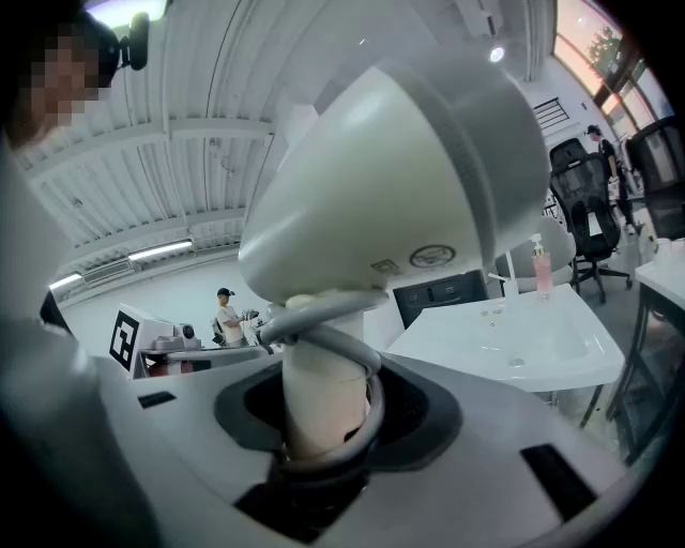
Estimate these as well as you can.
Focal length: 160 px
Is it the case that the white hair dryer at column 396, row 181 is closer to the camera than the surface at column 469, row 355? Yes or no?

yes

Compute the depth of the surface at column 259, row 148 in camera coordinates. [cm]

159.7 centimetres

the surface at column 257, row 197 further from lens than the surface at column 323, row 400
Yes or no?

yes

